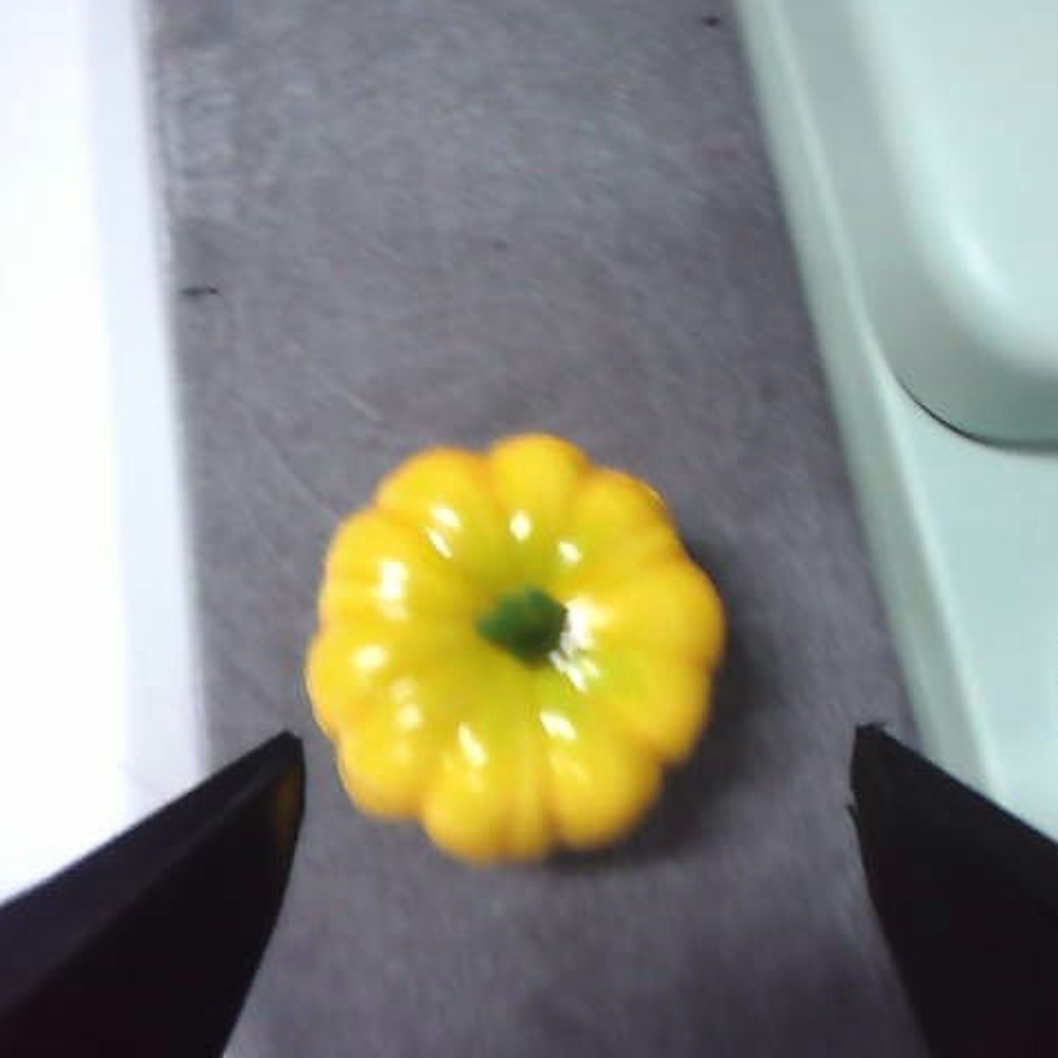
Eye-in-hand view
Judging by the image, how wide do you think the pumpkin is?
approximately 0.075 metres
